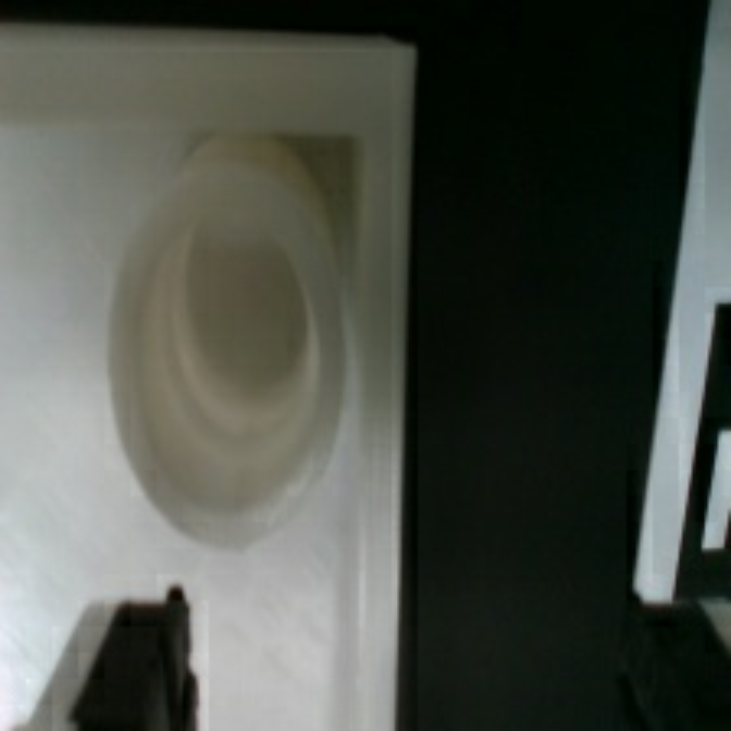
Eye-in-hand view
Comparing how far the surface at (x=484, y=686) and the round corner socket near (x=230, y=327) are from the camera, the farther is the surface at (x=484, y=686).
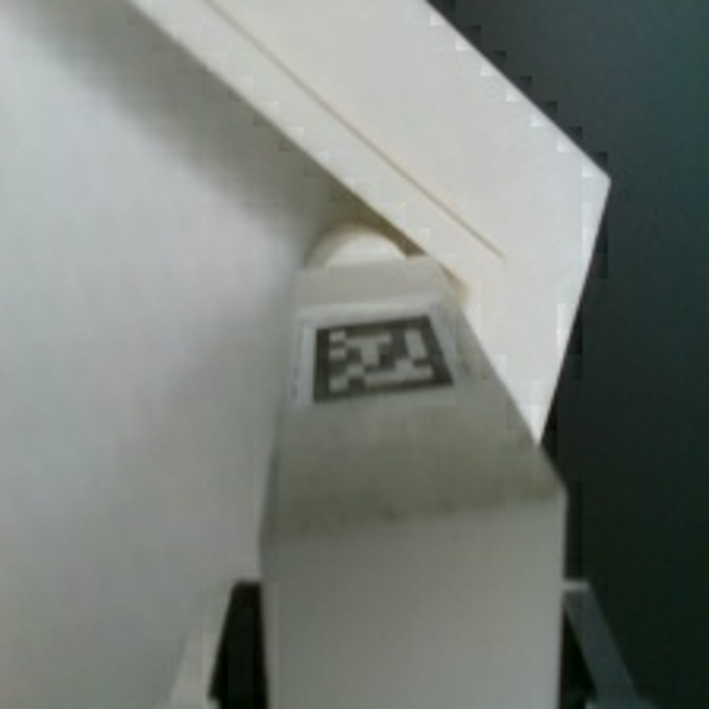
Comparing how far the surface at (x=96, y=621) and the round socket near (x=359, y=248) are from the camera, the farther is the surface at (x=96, y=621).
